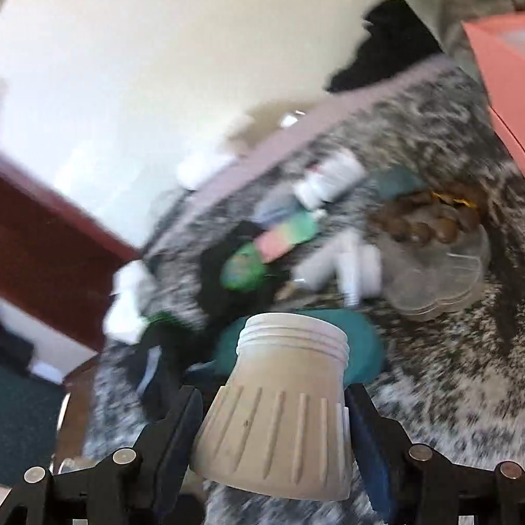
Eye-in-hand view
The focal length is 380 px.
> Grasp planning: width of the white ribbed cup? Use m.
I'd put it at 0.035 m.
> Estimate how far the pill bottle near x=332, y=176 lies from the white ribbed cup near x=280, y=417 in the physical scene. Use m.
It comes to 0.388 m.
> So how far away from us is the white ribbed cup in this picture? Use m.
Looks like 0.088 m.
> The pill bottle is how far from the camera? Use m.
Estimated at 0.421 m.
